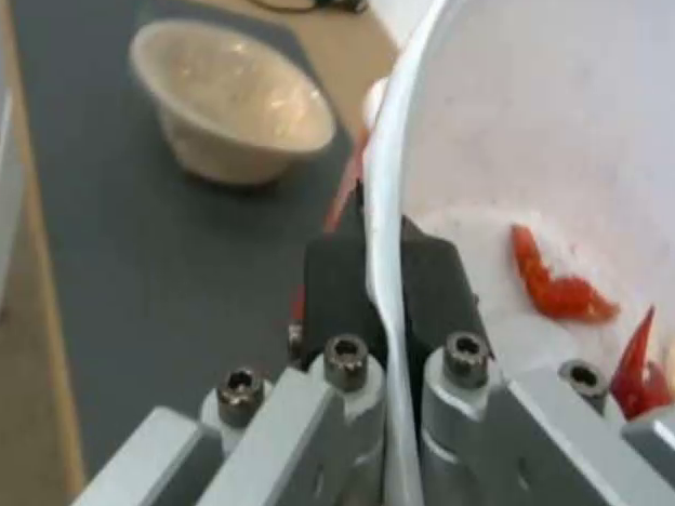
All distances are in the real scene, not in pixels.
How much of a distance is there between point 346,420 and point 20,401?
1228 mm

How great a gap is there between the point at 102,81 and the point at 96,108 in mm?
34

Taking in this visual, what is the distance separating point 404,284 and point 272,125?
0.477m

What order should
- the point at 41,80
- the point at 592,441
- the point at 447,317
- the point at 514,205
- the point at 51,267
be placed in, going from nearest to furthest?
the point at 592,441, the point at 447,317, the point at 514,205, the point at 51,267, the point at 41,80

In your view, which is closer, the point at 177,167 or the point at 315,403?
the point at 315,403

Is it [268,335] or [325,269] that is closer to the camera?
[325,269]

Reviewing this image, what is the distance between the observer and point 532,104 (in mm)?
205

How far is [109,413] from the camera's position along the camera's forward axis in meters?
0.361

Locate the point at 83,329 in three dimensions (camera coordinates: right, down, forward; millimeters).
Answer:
(-188, 42, 384)

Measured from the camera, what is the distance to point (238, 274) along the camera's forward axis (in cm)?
47.8

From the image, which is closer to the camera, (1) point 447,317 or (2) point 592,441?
(2) point 592,441

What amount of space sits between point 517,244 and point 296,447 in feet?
0.548

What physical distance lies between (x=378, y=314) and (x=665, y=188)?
170 mm

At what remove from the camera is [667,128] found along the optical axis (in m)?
0.208

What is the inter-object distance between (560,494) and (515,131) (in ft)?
0.511

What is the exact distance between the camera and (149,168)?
492 mm

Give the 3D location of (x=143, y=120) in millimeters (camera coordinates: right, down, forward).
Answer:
(-196, -100, 518)

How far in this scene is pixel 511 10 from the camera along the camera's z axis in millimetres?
180

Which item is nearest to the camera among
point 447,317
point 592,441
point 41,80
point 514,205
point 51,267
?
point 592,441

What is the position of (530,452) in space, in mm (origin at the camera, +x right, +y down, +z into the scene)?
(27, 21, 76)

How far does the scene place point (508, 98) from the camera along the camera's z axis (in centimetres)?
20.0

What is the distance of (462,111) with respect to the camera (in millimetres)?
194

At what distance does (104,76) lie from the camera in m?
0.524
